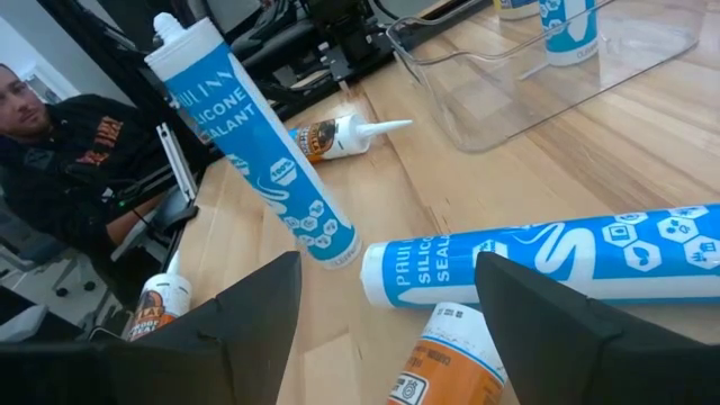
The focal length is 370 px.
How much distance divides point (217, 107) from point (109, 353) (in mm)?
219

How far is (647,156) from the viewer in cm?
26.3

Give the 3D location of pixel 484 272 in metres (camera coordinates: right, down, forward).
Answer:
(0.035, 0.018, 0.100)

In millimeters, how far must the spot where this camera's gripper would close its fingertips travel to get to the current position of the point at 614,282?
139

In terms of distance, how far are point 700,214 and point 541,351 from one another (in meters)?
0.159

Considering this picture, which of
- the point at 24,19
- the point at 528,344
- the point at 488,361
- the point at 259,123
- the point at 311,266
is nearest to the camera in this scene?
the point at 528,344

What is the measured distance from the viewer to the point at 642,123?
28.6 cm

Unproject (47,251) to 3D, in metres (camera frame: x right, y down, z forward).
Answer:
(-2.180, 0.318, 2.547)

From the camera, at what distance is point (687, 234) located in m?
0.168

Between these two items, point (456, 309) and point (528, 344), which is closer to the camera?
point (528, 344)

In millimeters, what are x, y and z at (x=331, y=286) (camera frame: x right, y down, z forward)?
(-23, 70, 320)

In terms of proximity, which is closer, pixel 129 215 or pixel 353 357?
pixel 353 357

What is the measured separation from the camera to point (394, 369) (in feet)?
0.783

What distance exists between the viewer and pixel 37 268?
273.2 centimetres

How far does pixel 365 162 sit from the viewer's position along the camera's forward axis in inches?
17.39

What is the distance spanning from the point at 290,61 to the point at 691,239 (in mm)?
948

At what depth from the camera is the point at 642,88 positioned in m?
0.313

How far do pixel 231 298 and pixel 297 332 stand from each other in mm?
244

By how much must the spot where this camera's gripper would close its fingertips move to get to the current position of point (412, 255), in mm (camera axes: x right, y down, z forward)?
(25, 14, 127)

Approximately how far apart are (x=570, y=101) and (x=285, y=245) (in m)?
0.320

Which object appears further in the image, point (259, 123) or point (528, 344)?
point (259, 123)

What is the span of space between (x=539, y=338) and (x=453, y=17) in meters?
0.665

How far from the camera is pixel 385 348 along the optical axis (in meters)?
0.253

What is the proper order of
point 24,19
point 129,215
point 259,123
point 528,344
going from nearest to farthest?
point 528,344
point 259,123
point 129,215
point 24,19

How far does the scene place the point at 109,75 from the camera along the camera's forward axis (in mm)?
590

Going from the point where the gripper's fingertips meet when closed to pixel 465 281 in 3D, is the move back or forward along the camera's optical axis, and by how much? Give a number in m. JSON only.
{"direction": "forward", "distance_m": 0.106}

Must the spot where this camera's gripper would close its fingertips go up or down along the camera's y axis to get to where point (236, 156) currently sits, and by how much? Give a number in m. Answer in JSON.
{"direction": "up", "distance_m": 0.052}
